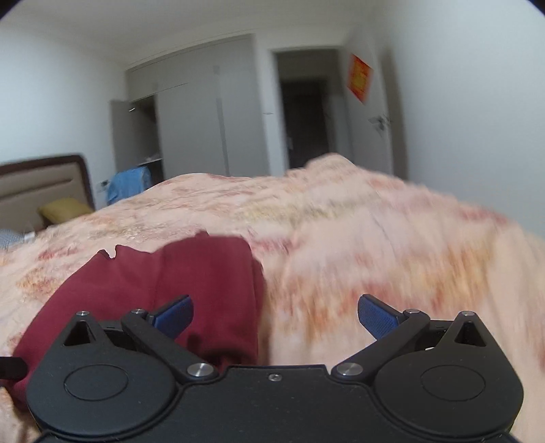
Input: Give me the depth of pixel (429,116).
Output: 6 feet
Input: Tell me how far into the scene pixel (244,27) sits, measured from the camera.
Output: 8 feet
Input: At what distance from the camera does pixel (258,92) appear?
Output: 9 feet
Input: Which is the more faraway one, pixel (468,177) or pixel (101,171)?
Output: pixel (101,171)
